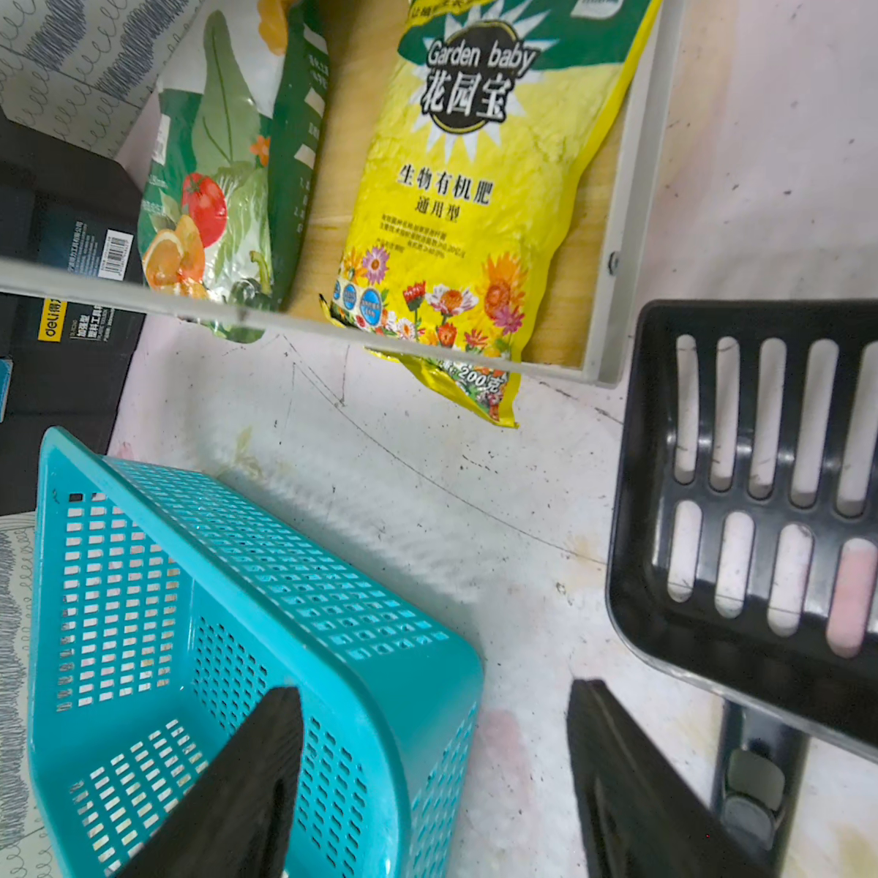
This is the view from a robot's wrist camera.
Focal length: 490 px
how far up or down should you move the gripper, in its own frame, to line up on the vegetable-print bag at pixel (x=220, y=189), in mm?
up by 79 mm
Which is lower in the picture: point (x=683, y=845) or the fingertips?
point (x=683, y=845)
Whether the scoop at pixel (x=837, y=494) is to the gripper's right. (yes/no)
yes
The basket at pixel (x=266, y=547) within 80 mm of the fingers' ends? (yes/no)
no
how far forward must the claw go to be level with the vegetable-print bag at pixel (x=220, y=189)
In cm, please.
18.2 cm
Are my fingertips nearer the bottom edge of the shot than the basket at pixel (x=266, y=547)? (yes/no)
yes
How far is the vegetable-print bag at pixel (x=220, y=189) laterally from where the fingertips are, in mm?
left by 97 mm
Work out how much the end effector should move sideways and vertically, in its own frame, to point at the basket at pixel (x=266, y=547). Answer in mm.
left by 92 mm / down by 87 mm
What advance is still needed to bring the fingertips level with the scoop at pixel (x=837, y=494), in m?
0.066 m
